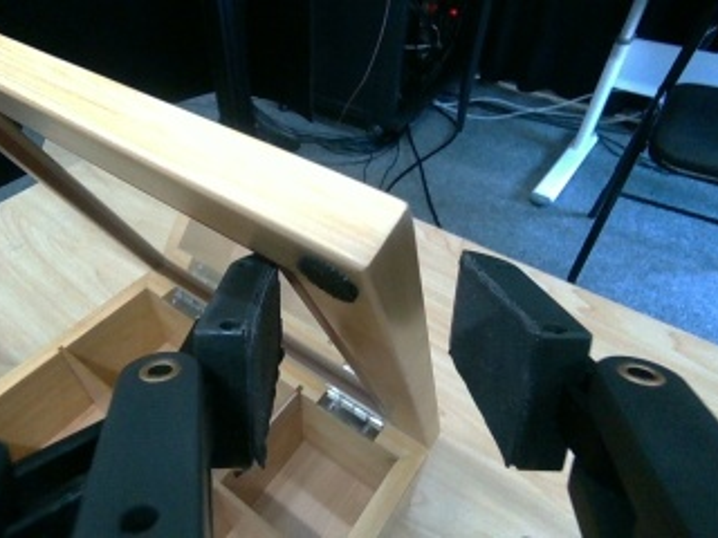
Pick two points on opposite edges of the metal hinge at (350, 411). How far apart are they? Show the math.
Real size ≈ 3.7 cm
Endpoints: (325, 395), (379, 431)
Apparent size = √((379 - 325)² + (431 - 395)²) = 65 px
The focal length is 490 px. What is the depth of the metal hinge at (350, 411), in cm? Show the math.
Depth = focal length · real size / apparent size = 490 · 3.7 / 65 = 27.9 cm
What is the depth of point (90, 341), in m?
0.32
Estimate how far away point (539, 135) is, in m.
1.78
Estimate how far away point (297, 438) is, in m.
0.32
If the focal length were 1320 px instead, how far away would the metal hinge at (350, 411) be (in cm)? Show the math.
Depth = focal length · real size / apparent size = 1320 · 3.7 / 65 = 75.1 cm
